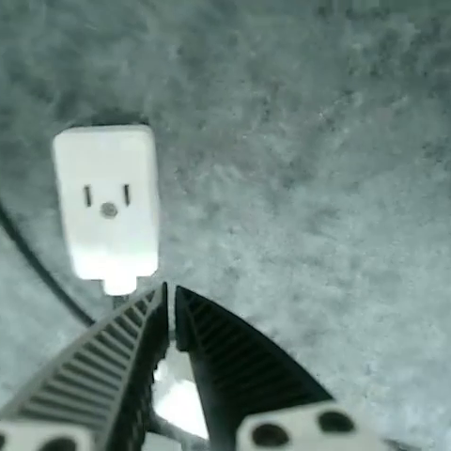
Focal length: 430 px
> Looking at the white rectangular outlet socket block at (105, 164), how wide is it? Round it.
3cm
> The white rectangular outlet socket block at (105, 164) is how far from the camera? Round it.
14cm
